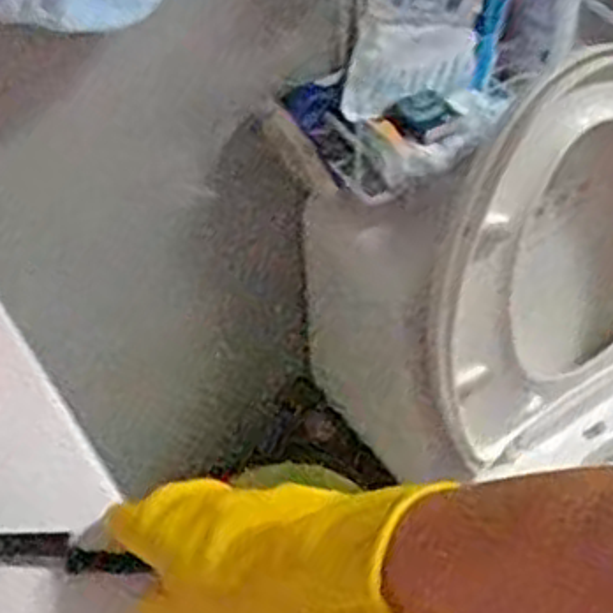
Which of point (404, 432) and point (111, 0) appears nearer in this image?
point (111, 0)

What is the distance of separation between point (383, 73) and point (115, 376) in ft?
1.647

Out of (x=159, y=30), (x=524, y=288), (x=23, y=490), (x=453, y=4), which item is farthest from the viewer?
(x=524, y=288)

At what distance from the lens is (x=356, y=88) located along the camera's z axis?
1.028 meters

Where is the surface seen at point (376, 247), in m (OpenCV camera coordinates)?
(0.069, -0.059, 1.096)

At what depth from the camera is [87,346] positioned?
1279 millimetres

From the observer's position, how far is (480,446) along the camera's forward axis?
1162 mm

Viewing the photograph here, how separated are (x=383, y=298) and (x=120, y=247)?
0.963 feet

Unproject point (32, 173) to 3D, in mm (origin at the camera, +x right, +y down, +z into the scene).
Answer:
(-285, -139, 1131)

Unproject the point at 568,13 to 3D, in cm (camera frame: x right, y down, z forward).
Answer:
(27.2, -30.5, 112.7)

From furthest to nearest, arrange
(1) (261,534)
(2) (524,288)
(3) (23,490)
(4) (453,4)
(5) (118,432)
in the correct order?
(5) (118,432)
(2) (524,288)
(4) (453,4)
(3) (23,490)
(1) (261,534)

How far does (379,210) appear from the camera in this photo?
1073mm

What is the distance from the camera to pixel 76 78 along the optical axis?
1040mm

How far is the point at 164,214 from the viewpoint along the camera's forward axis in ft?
3.809

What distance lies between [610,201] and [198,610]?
0.706 meters

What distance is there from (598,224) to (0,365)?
2.153ft

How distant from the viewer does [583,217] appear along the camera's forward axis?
1.146 metres

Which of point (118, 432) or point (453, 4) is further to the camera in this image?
point (118, 432)

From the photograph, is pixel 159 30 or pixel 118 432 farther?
pixel 118 432

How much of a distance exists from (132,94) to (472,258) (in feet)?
1.179

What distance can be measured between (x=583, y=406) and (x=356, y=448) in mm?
272

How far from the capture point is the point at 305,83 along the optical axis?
99.8 cm

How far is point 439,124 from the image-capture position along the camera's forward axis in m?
1.052
